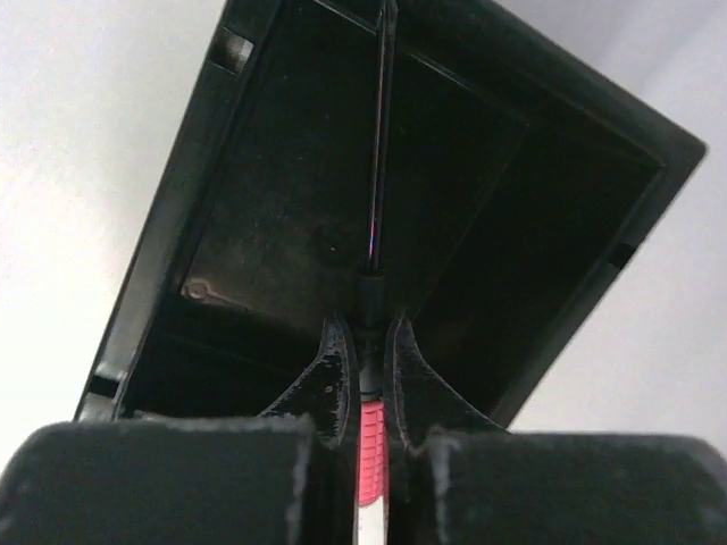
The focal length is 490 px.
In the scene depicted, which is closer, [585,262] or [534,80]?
[534,80]

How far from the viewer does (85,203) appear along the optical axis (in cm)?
18.5

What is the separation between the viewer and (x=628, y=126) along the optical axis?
0.116 m

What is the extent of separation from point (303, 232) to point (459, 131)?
0.073 metres

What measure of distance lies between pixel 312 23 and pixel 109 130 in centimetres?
8.1

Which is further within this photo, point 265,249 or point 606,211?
point 265,249

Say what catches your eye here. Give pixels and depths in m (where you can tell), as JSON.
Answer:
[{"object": "screwdriver", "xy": [375, 256]}, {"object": "black bin", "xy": [177, 193], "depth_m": 0.114}]

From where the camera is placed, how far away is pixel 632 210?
0.128 metres

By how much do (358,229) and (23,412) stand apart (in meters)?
0.168

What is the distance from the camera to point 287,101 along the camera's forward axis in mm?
177

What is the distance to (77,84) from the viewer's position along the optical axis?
0.168m

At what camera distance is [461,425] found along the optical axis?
0.246 ft

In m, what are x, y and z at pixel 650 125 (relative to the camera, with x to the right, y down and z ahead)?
(0.070, -0.036, 0.117)

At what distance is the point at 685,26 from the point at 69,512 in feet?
0.782

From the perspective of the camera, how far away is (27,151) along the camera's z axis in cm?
17.4

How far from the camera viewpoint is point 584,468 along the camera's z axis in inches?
1.25

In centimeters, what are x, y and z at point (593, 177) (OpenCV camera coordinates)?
(7.0, -2.9, 14.5)
